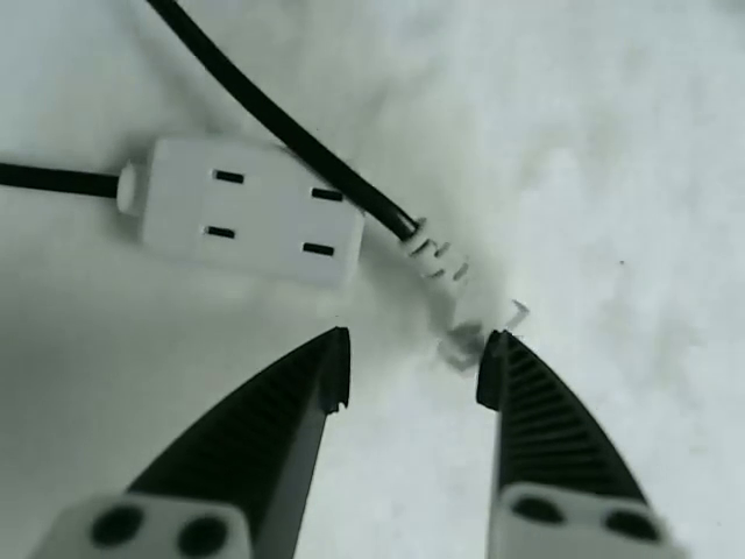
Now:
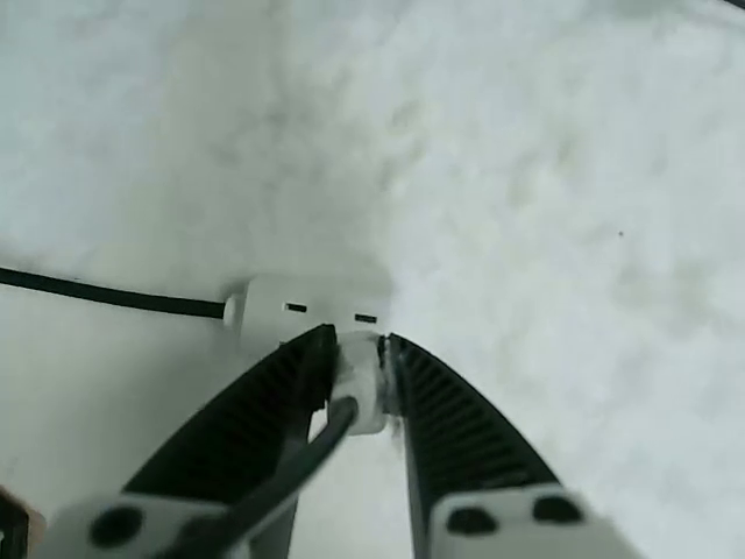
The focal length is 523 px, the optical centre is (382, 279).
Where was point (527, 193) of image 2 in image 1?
[539, 176]
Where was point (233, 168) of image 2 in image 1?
out of view
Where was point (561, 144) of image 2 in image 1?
[597, 132]
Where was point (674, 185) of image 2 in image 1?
[696, 227]
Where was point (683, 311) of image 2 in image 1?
[651, 369]
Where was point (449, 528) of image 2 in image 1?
on the gripper
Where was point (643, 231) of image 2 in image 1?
[645, 266]
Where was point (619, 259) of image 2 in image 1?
[609, 289]
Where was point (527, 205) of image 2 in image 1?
[534, 190]
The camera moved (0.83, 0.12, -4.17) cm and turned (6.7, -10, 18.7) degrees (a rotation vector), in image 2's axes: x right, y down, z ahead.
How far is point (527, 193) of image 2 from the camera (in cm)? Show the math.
Same point in image 1: (539, 176)
Lens distortion: small
Corrected for the turn = (539, 176) rotated by (-6.7, 10, -18.7) degrees = (604, 171)
Disparity in x = 604 − 527 = 77 px
Pixels from centre = 604 − 382 = 222 px
Depth = (focal length × move right − pixels from centre × move ahead) / disparity = (523 × 0.83 − 222 × (-4.17)) / 77 = (434.09 − (-925.74)) / 77 = 1359.83 / 77 = 17.7 cm
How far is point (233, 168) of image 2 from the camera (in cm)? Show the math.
Same point in image 1: out of view, so can't triangulate
Estimated depth ≈ 18.5 cm
